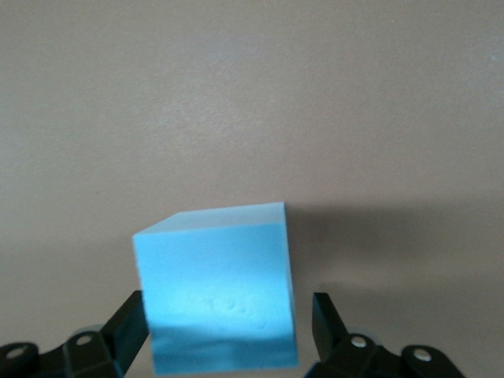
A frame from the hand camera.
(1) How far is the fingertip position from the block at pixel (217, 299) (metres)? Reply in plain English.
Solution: The block at pixel (217, 299) sits 0.046 m from the gripper's fingertips.
